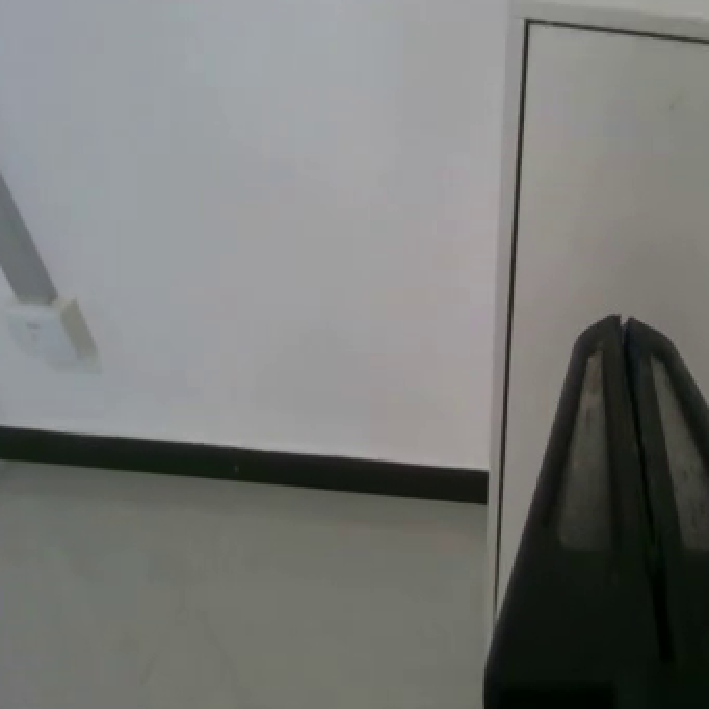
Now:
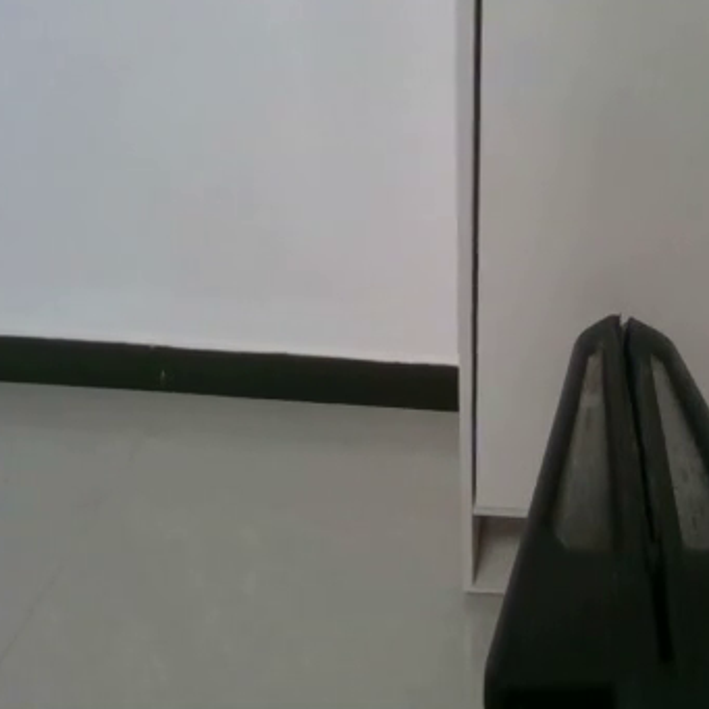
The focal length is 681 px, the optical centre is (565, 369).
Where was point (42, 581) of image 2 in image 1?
[154, 650]
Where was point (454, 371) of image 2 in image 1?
[485, 474]
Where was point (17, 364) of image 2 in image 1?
[122, 457]
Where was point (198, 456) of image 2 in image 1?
[270, 541]
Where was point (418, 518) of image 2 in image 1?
[450, 603]
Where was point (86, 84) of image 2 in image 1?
[200, 267]
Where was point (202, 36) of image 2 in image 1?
[294, 239]
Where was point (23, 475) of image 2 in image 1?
[132, 555]
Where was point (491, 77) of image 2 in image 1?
[525, 388]
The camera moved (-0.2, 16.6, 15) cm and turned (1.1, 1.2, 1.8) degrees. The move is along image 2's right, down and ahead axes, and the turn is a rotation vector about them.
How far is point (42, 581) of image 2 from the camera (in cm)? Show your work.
Same point in image 1: (154, 650)
Lens distortion: small
With the camera's turn undone = (154, 650) rotated by (-1.1, -1.2, -1.8) degrees = (140, 683)
Parallax in y = 683 - 581 = 102 px
Pixels from centre = 683 - 369 = 314 px
Depth = (focal length × move down - pixels from centre × move ahead) / parallax = (681 × 16.6 - 314 × 15) / 102 = (11304.6 - 4710) / 102 = 6594.6 / 102 = 64.7 cm
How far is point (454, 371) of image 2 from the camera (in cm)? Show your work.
Same point in image 1: (485, 474)
Lens distortion: small
With the camera's turn undone = (485, 474) rotated by (-1.1, -1.2, -1.8) degrees = (474, 490)
Parallax in y = 490 - 371 = 119 px
Pixels from centre = 490 - 369 = 121 px
Depth = (focal length × move down - pixels from centre × move ahead) / parallax = (681 × 16.6 - 121 × 15) / 119 = (11304.6 - 1815) / 119 = 9489.6 / 119 = 79.7 cm
